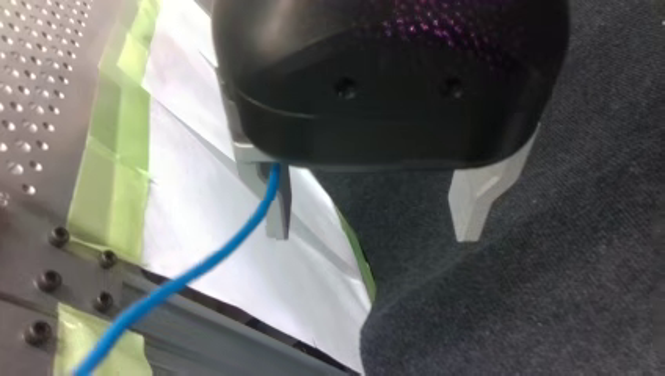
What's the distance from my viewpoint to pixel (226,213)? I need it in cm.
43.5 cm
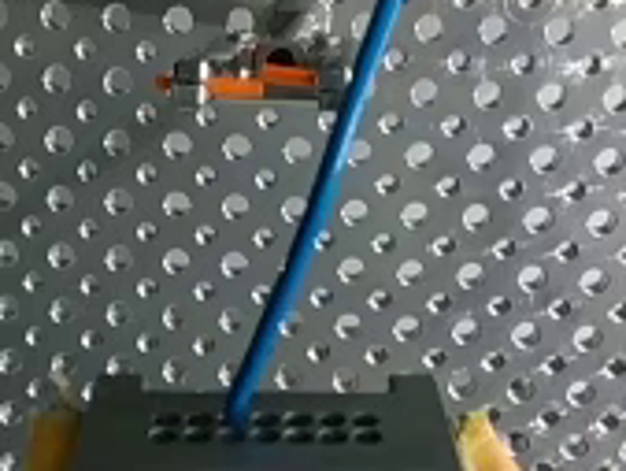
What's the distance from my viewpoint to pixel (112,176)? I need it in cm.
37.2 cm
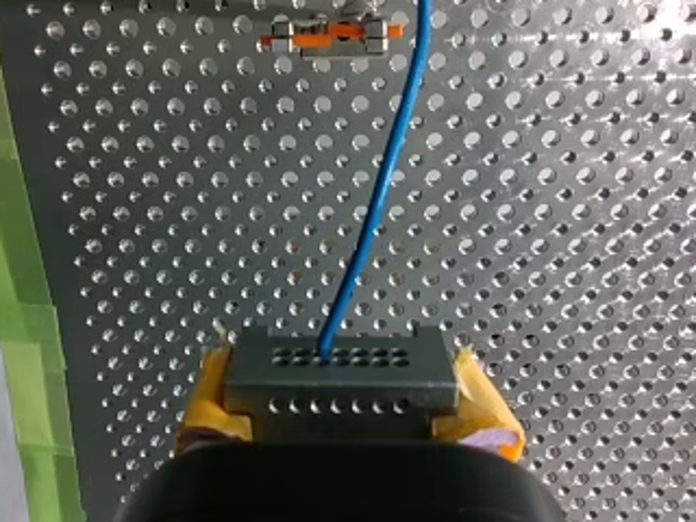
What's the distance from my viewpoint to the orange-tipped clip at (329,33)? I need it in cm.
18.7 cm
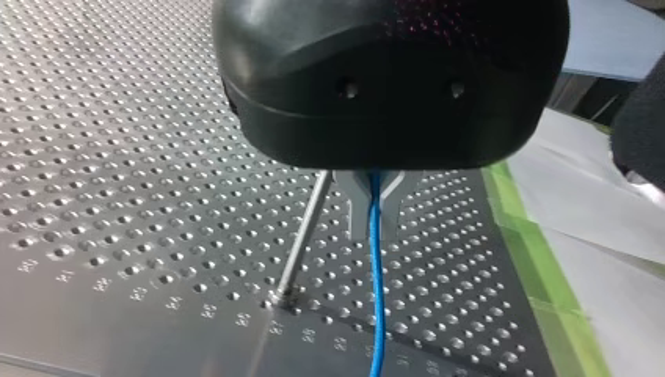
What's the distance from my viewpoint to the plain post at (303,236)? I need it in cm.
26.9 cm
